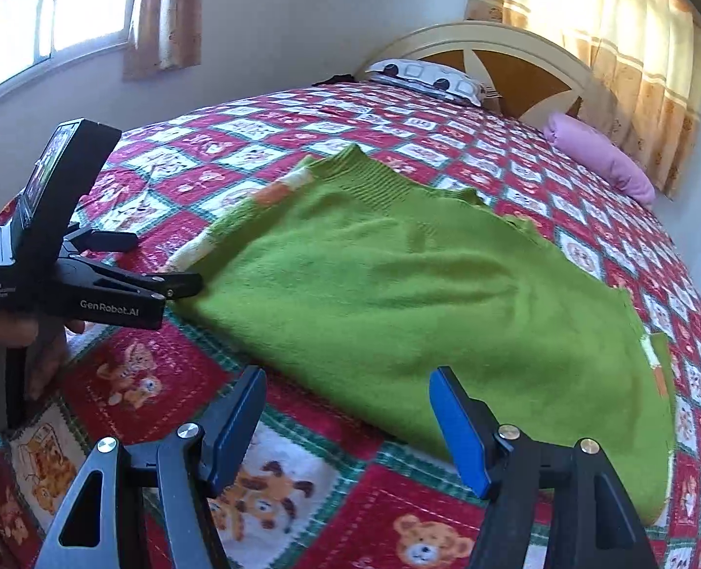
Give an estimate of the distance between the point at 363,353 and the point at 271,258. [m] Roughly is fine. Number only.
0.10
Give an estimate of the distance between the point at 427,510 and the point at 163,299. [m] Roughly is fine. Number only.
0.17
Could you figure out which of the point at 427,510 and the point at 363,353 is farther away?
point at 363,353
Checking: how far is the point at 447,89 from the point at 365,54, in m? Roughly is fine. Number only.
0.75
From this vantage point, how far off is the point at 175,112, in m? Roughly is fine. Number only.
1.16
